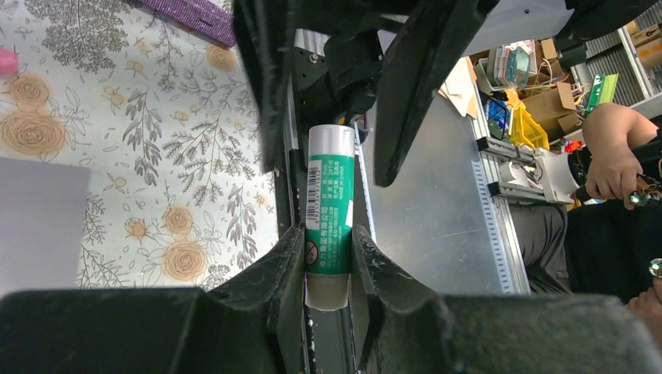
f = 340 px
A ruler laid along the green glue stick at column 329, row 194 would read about 74 mm.
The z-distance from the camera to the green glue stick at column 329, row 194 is 134 mm.
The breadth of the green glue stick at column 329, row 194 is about 19 mm.
